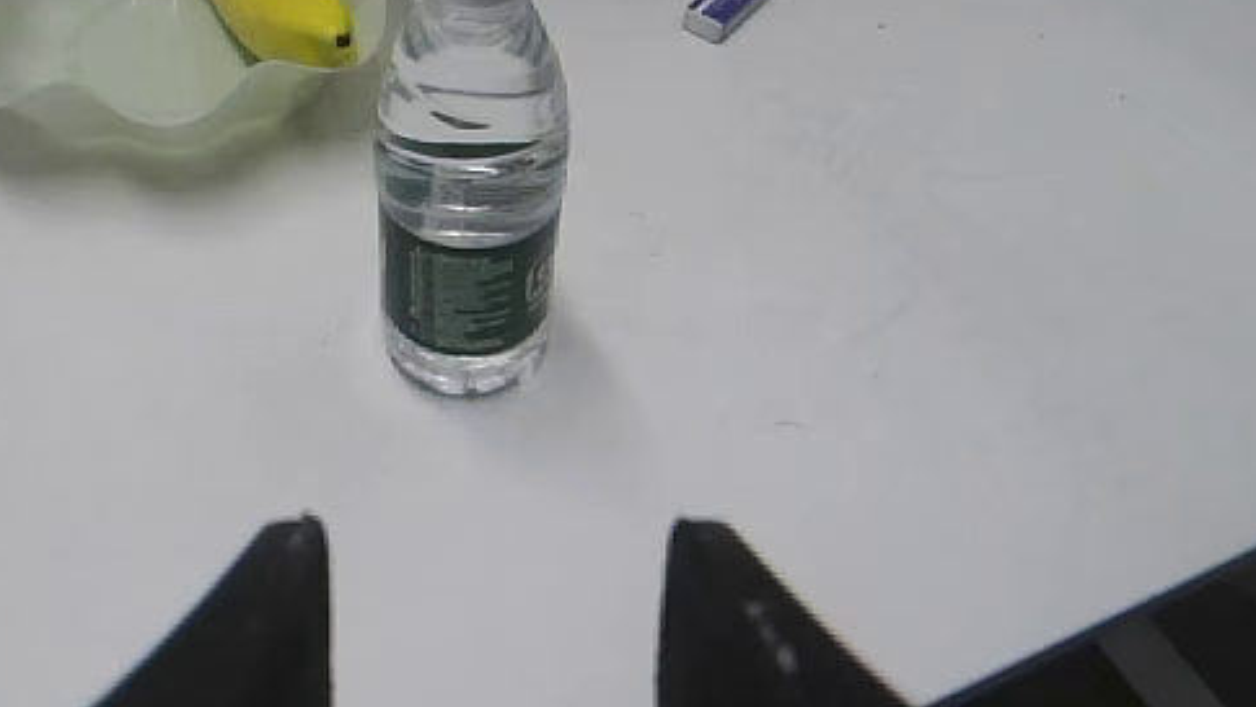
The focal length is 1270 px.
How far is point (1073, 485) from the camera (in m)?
0.417
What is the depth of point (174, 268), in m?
0.471
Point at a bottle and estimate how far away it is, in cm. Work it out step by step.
Pixel: (472, 174)
Opposite edges: (374, 143), (568, 143)
Size in the image = 568 - 374 = 194 px
Physical size ≈ 5.6 cm
Depth = focal length × physical size / size in the image = 1270 × 5.6 / 194 = 36.7 cm
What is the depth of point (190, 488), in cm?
40.9
